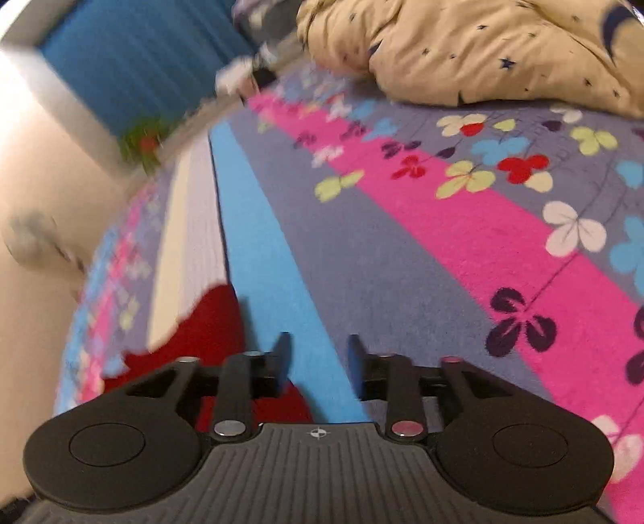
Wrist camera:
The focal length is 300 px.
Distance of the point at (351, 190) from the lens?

around 16.0 inches

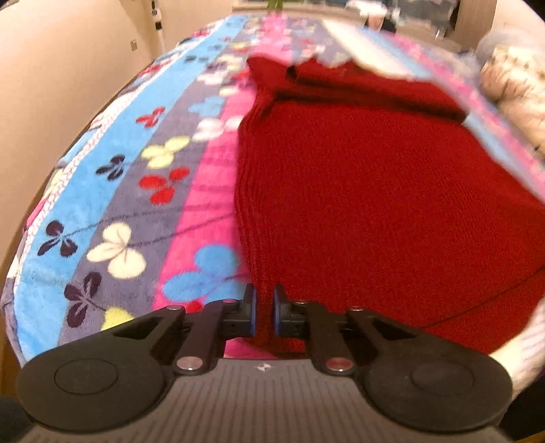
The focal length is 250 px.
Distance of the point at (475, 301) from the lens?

around 7.2 inches

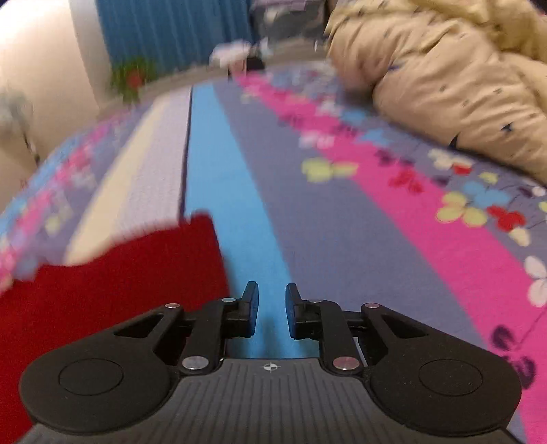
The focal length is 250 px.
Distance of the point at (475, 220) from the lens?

around 9.0 inches

